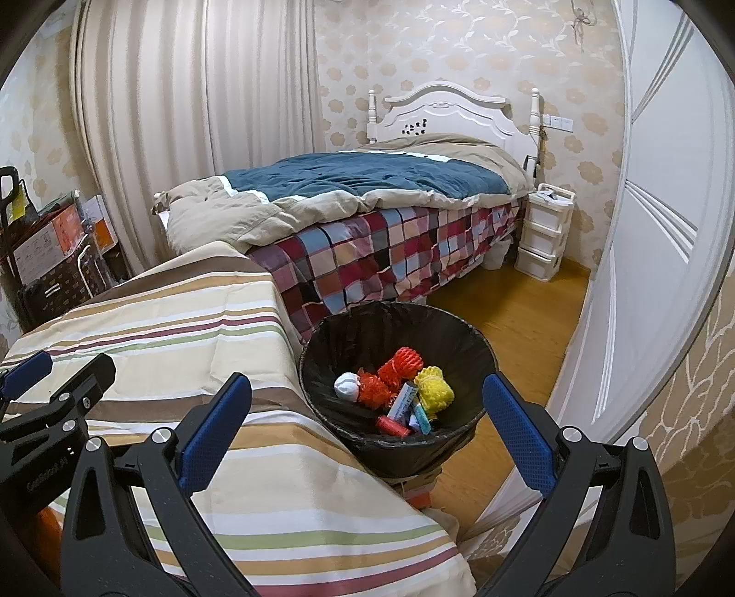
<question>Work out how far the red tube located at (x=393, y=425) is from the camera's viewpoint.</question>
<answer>about 38.1 cm</answer>
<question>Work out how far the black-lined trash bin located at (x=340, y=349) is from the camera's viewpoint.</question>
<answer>about 46.1 cm</answer>
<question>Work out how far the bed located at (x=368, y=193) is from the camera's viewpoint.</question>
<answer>about 71.9 cm</answer>
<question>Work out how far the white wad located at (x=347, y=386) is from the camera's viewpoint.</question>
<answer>about 40.2 cm</answer>
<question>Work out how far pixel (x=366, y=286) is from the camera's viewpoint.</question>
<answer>about 79.3 cm</answer>
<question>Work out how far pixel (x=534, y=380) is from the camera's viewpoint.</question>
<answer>about 96.7 cm</answer>
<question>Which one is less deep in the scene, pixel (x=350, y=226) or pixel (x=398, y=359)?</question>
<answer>pixel (x=398, y=359)</answer>
